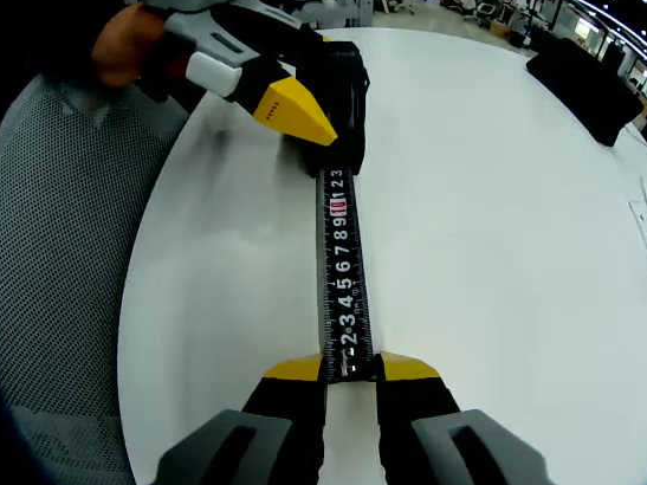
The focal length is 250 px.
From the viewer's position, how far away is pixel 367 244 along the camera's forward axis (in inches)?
6.04

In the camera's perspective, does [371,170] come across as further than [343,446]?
Yes

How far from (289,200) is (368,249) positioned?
0.216 ft

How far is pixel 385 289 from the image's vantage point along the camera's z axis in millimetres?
140

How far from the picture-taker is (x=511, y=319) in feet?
0.391

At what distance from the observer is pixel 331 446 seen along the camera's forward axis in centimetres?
10.3

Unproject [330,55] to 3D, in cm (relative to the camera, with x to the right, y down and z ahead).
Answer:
(0.2, -11.1, 11.9)

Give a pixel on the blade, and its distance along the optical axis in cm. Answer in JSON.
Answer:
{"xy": [341, 254], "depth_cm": 13.7}

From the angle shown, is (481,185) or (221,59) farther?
(481,185)

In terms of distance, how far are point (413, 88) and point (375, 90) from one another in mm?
46

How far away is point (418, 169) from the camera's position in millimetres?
176

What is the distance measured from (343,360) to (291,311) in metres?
0.043

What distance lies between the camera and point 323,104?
13.5cm

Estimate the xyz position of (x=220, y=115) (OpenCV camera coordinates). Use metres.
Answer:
(-0.120, -0.143, 0.243)

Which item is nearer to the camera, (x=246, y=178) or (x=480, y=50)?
(x=246, y=178)

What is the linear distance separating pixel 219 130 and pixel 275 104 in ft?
0.473

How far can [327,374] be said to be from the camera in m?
0.103

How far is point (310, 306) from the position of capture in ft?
0.459
